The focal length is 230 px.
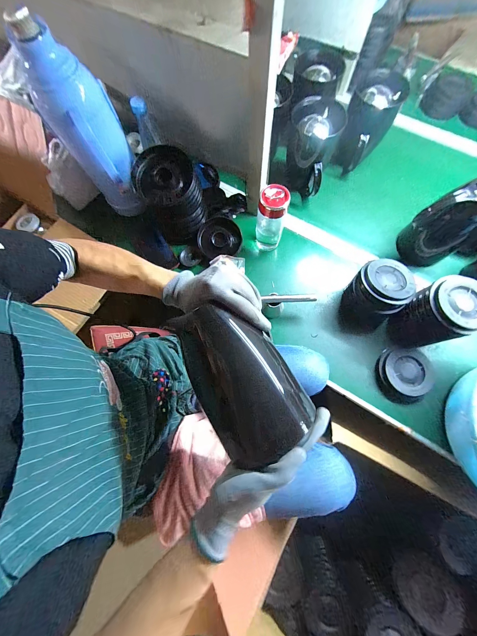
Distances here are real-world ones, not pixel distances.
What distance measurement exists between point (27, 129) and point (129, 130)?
27.5 cm

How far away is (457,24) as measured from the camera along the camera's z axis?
1.197 meters

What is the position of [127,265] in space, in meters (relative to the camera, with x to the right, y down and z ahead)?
(-0.169, -0.079, 0.352)

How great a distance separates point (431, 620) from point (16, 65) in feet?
4.901

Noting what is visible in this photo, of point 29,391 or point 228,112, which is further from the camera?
point 228,112

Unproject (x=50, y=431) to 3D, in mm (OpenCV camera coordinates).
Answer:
(-174, 105, 214)

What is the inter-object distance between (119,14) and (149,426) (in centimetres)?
76.8

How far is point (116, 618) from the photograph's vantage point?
250 millimetres

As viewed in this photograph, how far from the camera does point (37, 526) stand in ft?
0.609

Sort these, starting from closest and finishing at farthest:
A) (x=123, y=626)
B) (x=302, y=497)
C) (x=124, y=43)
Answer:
(x=123, y=626) < (x=302, y=497) < (x=124, y=43)

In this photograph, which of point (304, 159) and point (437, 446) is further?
point (304, 159)

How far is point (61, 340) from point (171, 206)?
43.1cm

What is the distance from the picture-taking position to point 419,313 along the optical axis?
0.516 meters

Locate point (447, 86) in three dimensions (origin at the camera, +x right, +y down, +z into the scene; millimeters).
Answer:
(730, -810, 810)

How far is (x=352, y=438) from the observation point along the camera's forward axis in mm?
572

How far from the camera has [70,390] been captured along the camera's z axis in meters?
0.248

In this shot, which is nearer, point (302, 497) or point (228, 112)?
point (302, 497)

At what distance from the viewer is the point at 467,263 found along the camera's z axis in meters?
0.608

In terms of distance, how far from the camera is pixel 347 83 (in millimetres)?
820

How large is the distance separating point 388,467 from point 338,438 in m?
0.124

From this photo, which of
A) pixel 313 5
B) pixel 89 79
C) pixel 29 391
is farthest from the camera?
pixel 313 5

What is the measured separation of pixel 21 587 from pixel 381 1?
162.0 centimetres

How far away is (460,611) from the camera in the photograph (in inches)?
18.69
